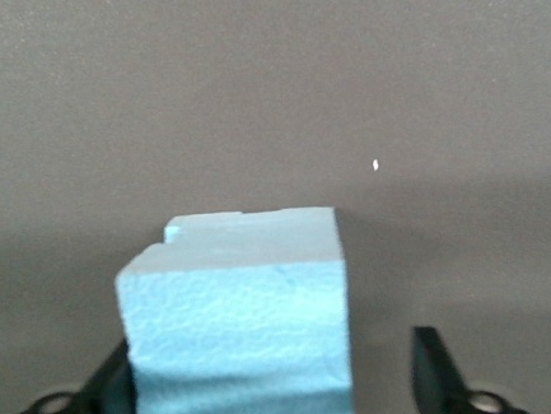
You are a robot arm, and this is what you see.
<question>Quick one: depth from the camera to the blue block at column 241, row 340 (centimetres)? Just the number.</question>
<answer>12.9</answer>
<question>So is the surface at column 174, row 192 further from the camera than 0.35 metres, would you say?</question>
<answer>no</answer>
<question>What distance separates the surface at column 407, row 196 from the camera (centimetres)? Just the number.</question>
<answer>18.7</answer>
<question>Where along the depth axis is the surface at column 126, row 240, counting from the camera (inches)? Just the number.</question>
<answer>7.6</answer>
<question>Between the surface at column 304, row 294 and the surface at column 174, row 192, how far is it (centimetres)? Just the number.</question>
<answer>8.1</answer>
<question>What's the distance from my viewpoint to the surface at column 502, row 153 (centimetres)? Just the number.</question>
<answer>18.2</answer>
